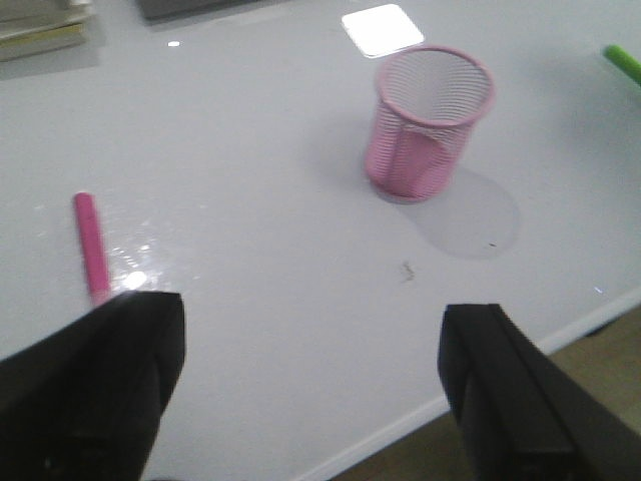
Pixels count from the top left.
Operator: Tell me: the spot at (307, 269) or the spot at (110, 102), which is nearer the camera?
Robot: spot at (307, 269)
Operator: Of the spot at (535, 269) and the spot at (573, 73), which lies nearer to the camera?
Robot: spot at (535, 269)
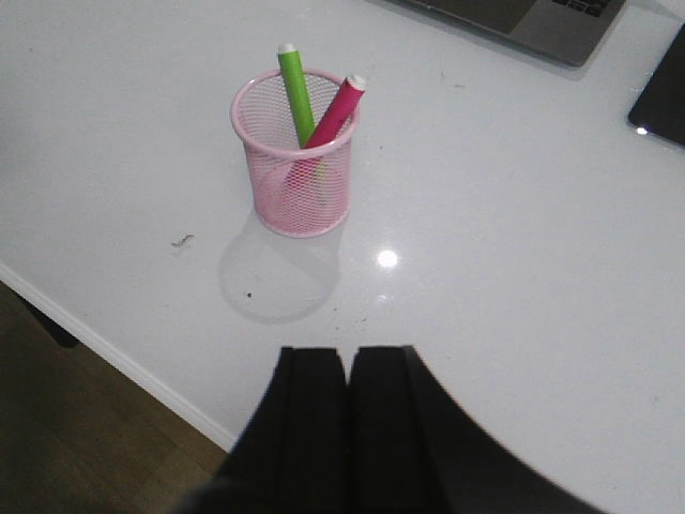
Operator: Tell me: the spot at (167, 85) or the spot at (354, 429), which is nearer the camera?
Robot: spot at (354, 429)
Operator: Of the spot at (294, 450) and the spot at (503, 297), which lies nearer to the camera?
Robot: spot at (294, 450)
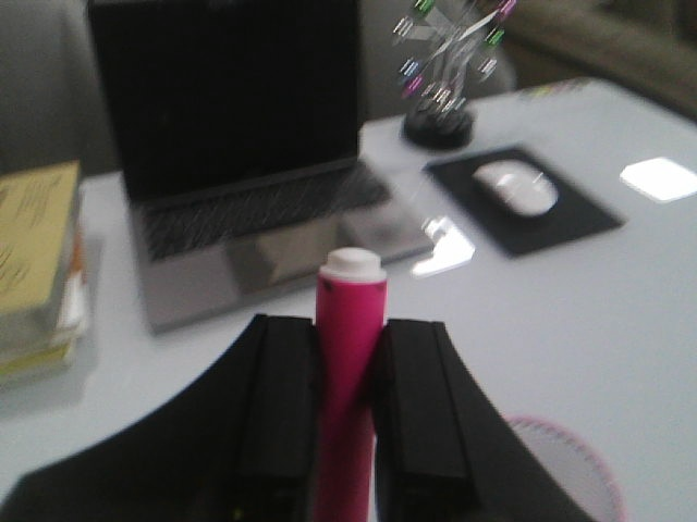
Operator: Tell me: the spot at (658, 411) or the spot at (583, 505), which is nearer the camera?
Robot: spot at (583, 505)
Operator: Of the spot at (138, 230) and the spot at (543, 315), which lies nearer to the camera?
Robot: spot at (543, 315)
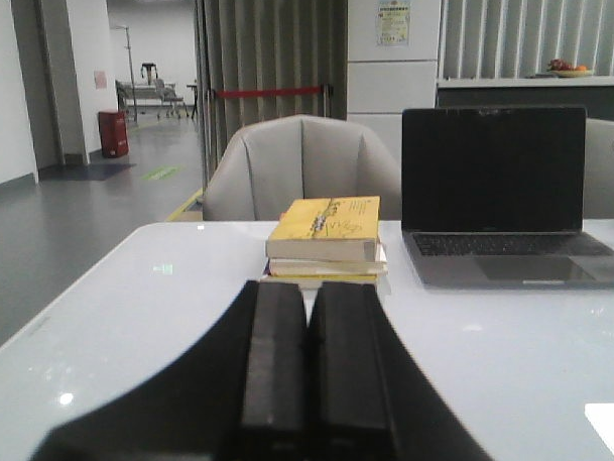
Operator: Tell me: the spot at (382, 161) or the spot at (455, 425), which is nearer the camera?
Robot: spot at (455, 425)
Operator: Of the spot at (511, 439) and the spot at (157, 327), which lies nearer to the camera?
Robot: spot at (511, 439)
